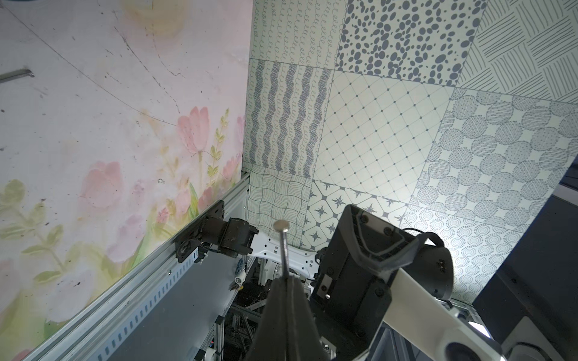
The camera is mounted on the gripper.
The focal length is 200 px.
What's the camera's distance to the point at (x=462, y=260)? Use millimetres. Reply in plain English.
The photo places the point at (x=462, y=260) at a depth of 721 mm.
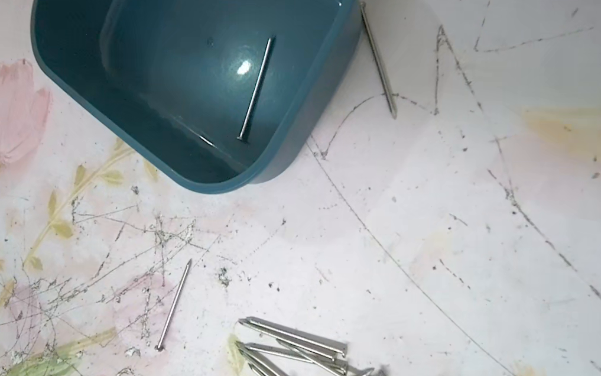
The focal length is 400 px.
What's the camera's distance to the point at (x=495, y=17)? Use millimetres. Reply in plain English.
The photo places the point at (x=495, y=17) at a depth of 247 mm.
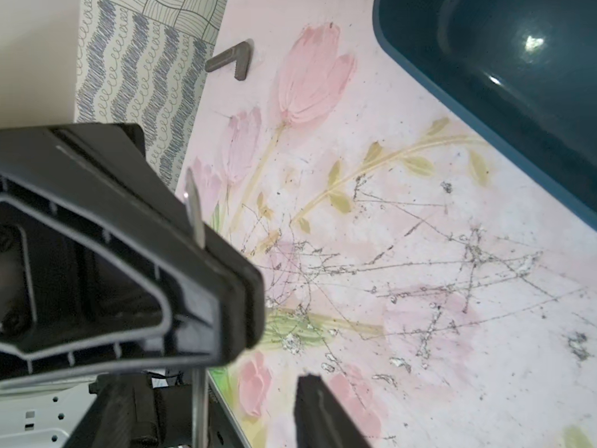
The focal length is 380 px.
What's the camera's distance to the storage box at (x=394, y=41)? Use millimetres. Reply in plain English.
The photo places the storage box at (x=394, y=41) at a depth of 281 mm.
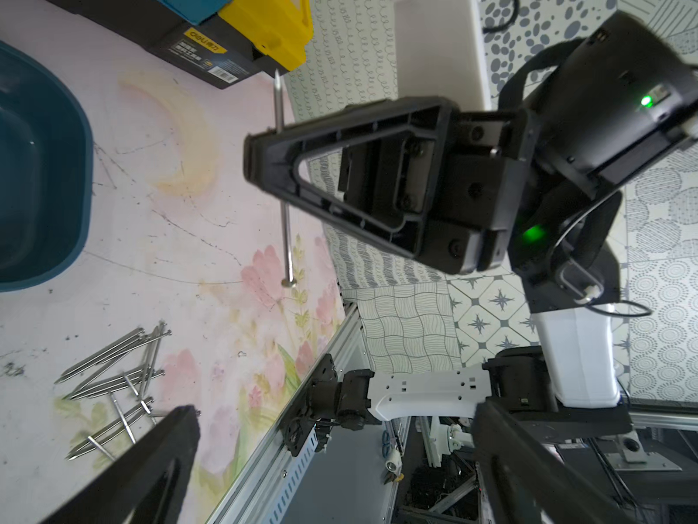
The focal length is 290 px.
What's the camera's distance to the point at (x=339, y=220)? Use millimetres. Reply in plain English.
The photo places the point at (x=339, y=220) at a depth of 117 mm.
